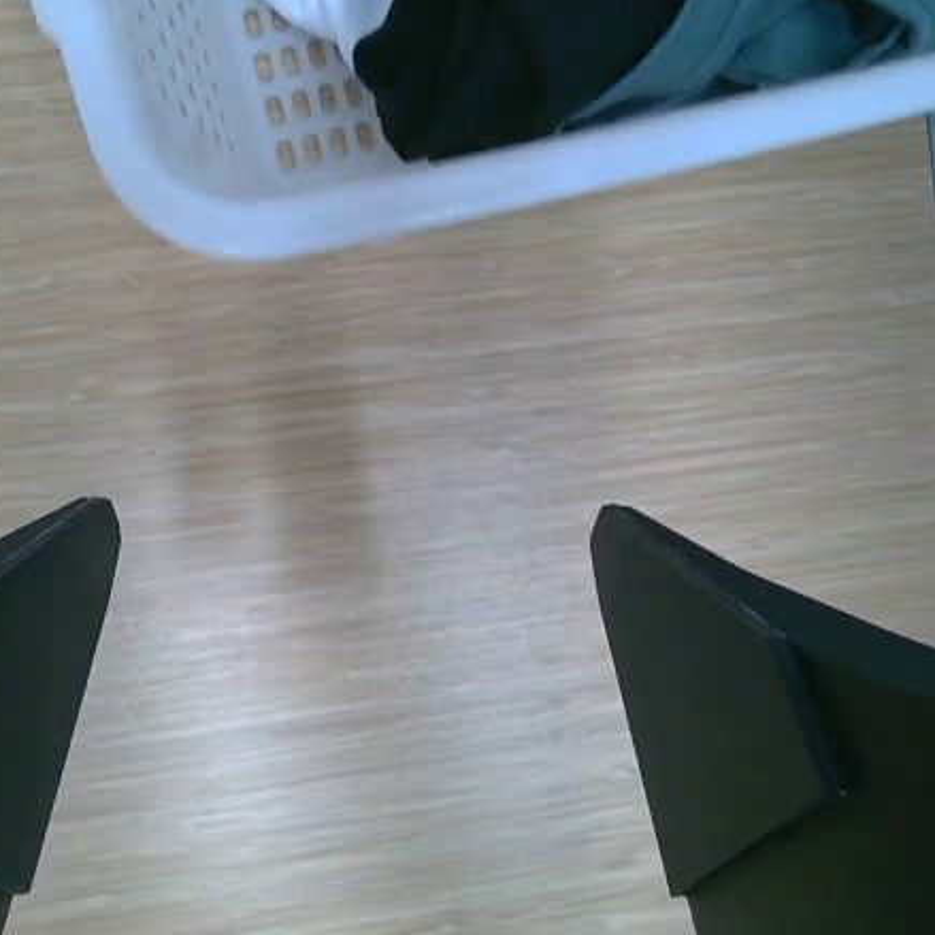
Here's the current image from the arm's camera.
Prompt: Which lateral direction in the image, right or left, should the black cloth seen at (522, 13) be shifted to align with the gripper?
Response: left

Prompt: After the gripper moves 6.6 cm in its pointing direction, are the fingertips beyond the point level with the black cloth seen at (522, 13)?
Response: no

